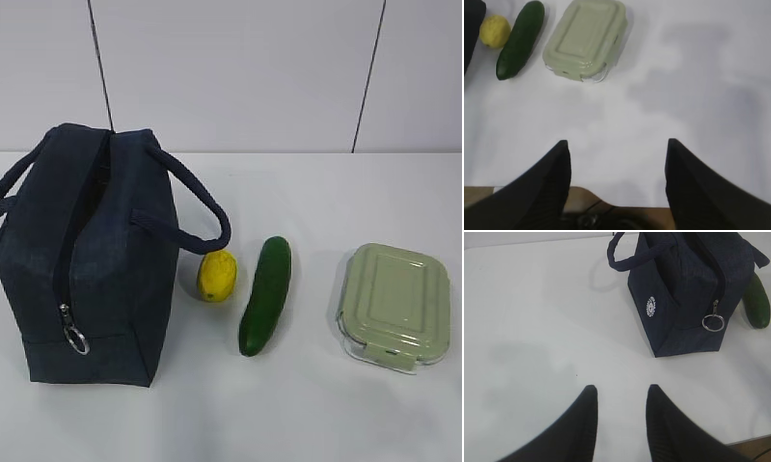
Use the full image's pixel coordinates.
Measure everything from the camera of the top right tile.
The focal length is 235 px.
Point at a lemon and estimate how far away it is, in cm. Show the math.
Location: (495, 31)
Edge pixels: (487, 45), (502, 16)
Size in the image = sqrt((502 - 487)^2 + (45 - 16)^2) = 33 px
Actual size: about 6.3 cm
Distance from the camera = focal length * actual size / size in the image = 235 * 6.3 / 33 = 44.9 cm
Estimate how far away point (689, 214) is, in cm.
8.5
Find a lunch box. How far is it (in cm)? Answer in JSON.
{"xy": [587, 38], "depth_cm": 35.3}
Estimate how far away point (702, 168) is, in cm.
8.9
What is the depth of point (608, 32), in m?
0.351
